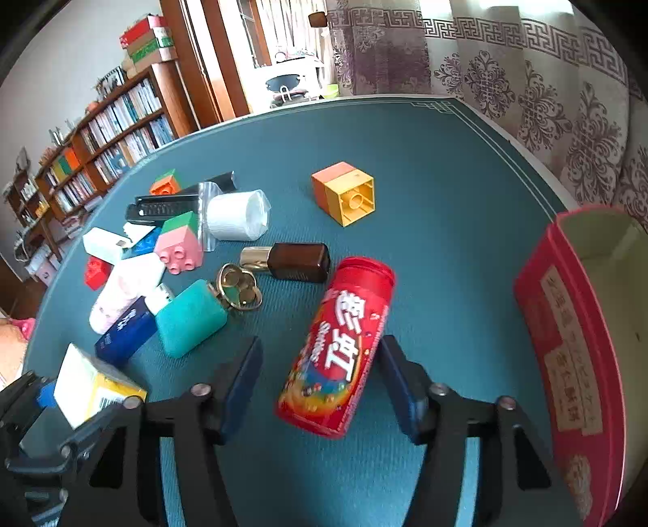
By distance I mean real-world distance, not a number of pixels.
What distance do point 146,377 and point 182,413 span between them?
0.382 ft

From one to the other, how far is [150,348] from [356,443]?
0.16 metres

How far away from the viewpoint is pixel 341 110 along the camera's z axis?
36.0 cm

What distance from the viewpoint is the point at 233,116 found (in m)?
1.28

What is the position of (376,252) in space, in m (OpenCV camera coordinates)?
(0.039, -0.017, 0.167)

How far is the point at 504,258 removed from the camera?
14.5 centimetres

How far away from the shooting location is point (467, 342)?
11.9 cm

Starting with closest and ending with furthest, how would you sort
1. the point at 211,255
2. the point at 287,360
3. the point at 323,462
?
the point at 323,462
the point at 287,360
the point at 211,255

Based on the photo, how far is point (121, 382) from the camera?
10.6cm

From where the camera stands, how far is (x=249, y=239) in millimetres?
184

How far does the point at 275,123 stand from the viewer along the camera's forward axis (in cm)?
37.1

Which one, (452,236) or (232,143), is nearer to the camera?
(452,236)

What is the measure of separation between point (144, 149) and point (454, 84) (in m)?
1.51

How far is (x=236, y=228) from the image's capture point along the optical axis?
0.577 ft

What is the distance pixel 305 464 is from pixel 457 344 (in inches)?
4.03

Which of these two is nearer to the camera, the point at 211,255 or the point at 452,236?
the point at 452,236

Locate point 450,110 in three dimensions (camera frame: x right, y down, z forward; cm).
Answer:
(23.2, -29.5, 32.2)
